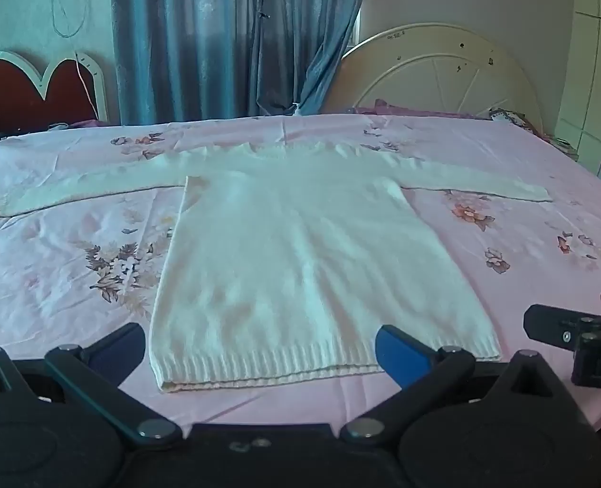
> From where the camera is, is the pink floral bedsheet at column 33, row 263 the more distant one compared to the blue curtains at column 242, row 16? Yes or no?
No
> Compared with the cream knitted sweater at column 309, row 263, is the surface at column 295, row 84 farther from the camera? Yes or no?
Yes
> Which is at a greater distance from the camera, the surface at column 133, row 315 or the surface at column 331, row 8?
The surface at column 331, row 8
> Tell me the distance from the viewpoint to the surface at column 256, row 42. In cm, please.
166 cm
